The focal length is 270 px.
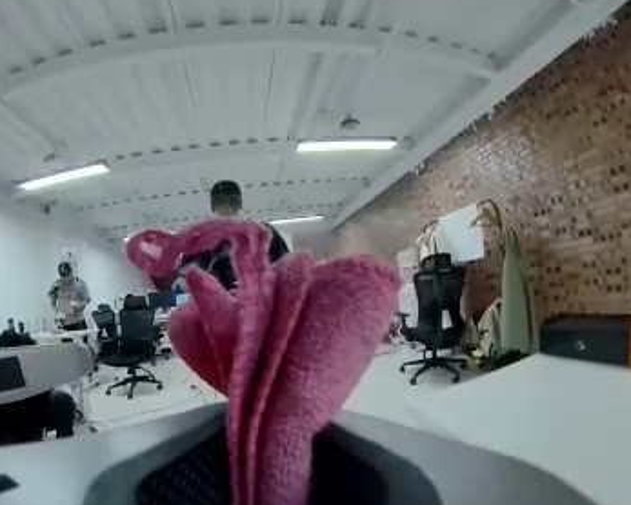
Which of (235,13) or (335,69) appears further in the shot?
(335,69)

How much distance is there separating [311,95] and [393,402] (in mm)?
2969

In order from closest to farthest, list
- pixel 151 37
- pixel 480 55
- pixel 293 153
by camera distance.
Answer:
pixel 151 37, pixel 480 55, pixel 293 153

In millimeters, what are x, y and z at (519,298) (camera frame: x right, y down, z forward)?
(1628, 344, 1969)

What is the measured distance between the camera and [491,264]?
271.1cm

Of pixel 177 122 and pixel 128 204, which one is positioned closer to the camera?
pixel 177 122

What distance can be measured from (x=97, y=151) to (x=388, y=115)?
11.735 feet

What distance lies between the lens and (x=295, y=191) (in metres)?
5.294

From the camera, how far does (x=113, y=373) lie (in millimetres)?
3117

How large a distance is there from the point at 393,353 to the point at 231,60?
146.54 inches

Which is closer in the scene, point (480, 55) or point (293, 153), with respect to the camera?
point (480, 55)

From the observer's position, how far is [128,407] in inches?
82.27

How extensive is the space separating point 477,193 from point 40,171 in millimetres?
5328

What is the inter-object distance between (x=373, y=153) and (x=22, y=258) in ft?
18.302

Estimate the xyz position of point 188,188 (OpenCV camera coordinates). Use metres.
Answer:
(-2.137, -1.133, 4.271)

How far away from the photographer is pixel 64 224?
360.8 centimetres

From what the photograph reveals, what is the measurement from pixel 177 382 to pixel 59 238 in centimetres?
333.6

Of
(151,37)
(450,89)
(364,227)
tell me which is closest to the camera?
(151,37)

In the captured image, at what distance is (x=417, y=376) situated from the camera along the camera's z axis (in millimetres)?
2364

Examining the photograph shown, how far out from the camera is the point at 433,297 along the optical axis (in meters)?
2.362

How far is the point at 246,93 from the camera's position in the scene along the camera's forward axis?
95.65 inches

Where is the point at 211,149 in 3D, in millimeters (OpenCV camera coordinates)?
(-1287, -1336, 3215)

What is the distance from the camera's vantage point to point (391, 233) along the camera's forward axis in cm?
456.5
